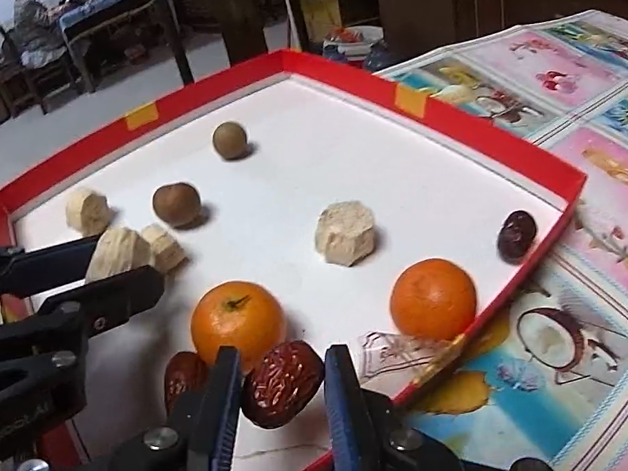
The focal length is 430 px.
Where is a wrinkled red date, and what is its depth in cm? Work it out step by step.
Pixel: (285, 378)
Opposite edges: (250, 420), (312, 349)
Span in pixels = √((312 − 250)² + (420 − 349)²) = 94 px
Real span ≈ 2.7 cm
Depth = focal length × real span / span in pixels = 430 × 2.7 / 94 = 12.4 cm
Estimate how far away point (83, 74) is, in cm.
314.0
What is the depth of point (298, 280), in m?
0.185
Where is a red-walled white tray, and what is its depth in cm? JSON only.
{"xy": [336, 133], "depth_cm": 26.5}
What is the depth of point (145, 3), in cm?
306.8
